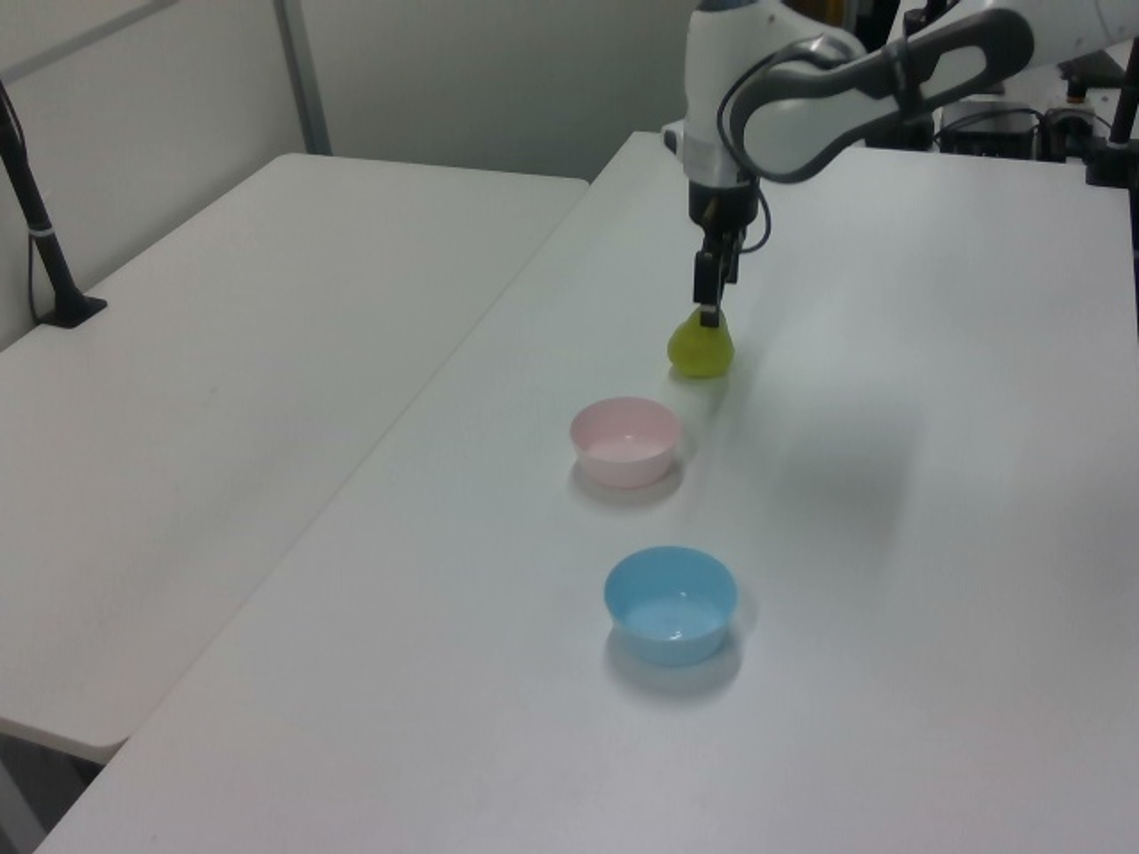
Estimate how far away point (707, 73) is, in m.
1.037
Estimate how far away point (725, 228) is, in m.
1.143
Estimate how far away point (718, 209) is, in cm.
113.0
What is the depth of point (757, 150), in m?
0.968
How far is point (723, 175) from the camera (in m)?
1.097
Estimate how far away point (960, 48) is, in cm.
87.4
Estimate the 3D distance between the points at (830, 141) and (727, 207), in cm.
19.3
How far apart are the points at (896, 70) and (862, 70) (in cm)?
2.8
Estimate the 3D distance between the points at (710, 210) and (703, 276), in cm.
6.9
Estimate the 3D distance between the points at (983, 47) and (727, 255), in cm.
36.7
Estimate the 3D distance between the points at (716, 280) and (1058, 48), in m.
0.391
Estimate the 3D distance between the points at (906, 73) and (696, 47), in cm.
22.0
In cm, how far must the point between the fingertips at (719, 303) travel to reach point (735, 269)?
4.9
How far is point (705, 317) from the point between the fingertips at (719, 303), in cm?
5.9
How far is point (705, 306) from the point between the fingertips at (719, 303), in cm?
6.4
